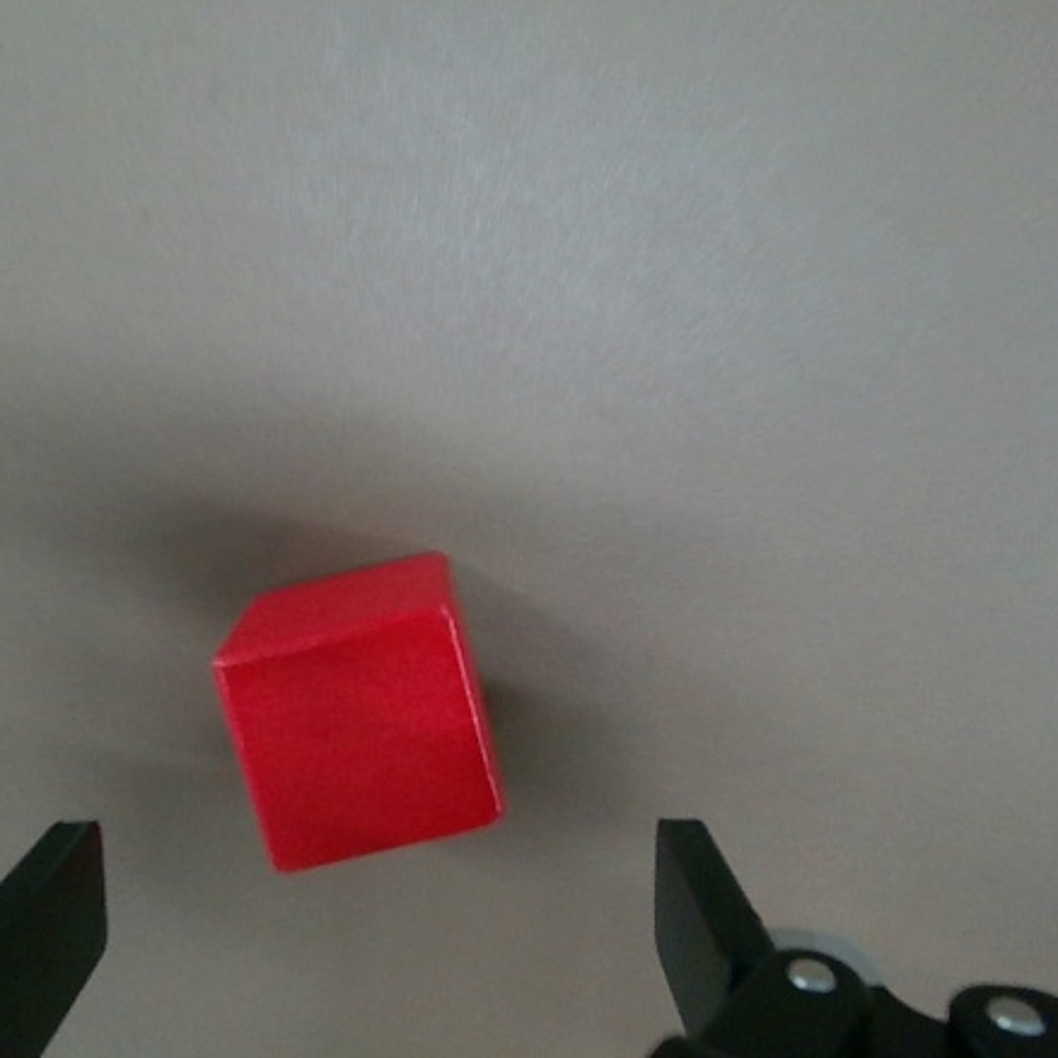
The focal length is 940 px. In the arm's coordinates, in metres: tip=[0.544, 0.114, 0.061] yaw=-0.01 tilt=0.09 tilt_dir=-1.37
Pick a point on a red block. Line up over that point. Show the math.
Red block: pixel (349, 689)
Spot straight below the gripper: (386, 783)
Offset right in the image ≈ -0.006 m
Offset up in the image ≈ 0.020 m
Image right, in the arm's axes = (cos(yaw), sin(yaw)) = (cos(-0.01), sin(-0.01)) = (1.000, -0.010)
Image up, in the arm's axes = (-sin(yaw), cos(yaw)) = (0.010, 1.000)
Move = offset right × image right + offset up × image up = -0.006 × (1.000, -0.010) + 0.020 × (0.010, 1.000) = (-0.006, 0.020) m
Target = tip + move = (0.544, 0.114) + (-0.006, 0.020) = (0.538, 0.134) m
Length of the move = √((-0.006)² + 0.020²) = 0.021 m
Already lined up (within 0.02 m)? 0.021 ≥ 0.02, so no
